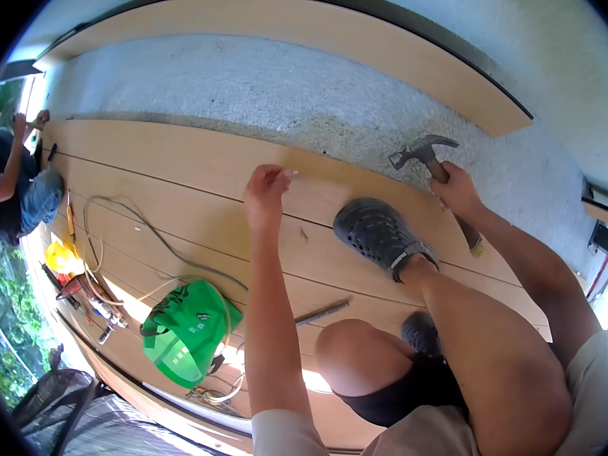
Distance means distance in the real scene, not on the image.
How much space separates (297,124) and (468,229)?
0.428 m

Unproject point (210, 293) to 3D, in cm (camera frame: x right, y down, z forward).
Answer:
(-25.9, 17.7, 59.1)

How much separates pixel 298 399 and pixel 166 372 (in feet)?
1.557

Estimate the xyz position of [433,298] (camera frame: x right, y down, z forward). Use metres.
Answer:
(0.210, 0.115, 0.327)

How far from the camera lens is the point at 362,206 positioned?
46.9cm

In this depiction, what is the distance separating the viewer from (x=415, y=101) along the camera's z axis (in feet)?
1.406

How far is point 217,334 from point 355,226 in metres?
0.413

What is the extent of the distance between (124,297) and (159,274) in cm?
32.1

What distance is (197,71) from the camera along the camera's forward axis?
0.449m

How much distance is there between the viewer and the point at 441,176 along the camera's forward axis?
403 mm

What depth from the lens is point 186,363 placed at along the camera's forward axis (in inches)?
22.20

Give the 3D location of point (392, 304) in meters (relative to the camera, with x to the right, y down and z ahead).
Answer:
(0.244, 0.212, 0.593)

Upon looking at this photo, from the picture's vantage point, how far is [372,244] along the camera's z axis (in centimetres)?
46.5

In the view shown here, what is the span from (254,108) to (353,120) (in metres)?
0.225

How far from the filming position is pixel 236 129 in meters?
0.500

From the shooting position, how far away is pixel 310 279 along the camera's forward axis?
0.565 m

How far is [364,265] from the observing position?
564 millimetres

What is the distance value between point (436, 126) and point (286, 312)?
0.503 m
